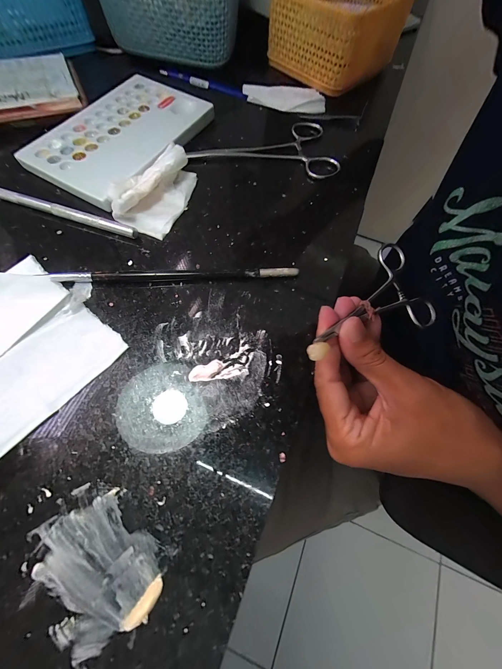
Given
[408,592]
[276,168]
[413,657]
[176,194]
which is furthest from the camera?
[408,592]

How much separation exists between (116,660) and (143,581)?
26 mm

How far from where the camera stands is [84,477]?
0.121m

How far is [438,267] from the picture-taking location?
0.231 metres

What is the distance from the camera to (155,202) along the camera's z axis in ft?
0.627

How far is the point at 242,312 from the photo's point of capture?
0.161 m

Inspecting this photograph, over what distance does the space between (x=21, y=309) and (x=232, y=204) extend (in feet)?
0.546

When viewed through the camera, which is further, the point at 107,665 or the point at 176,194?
the point at 176,194

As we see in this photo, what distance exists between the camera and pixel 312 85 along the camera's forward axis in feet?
0.984

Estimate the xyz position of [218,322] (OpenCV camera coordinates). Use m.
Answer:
(-0.022, -0.008, 0.157)

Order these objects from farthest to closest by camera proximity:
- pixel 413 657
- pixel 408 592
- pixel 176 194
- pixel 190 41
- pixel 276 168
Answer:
pixel 408 592 → pixel 413 657 → pixel 190 41 → pixel 276 168 → pixel 176 194

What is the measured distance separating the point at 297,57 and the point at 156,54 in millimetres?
177

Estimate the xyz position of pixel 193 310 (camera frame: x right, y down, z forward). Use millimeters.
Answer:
(-39, -16, 159)

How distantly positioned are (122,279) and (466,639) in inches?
55.85

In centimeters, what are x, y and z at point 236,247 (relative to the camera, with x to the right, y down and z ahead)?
(-1.1, -6.7, 18.2)

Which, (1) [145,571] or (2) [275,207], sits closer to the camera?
(1) [145,571]

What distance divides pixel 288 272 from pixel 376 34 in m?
0.338

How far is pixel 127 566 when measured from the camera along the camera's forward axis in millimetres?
109

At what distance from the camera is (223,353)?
0.149 m

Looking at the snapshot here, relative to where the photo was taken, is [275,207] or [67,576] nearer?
[67,576]

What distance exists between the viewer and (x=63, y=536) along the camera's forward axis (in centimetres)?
11.2

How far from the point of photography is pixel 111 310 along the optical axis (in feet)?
0.515

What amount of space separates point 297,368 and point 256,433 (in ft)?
0.149
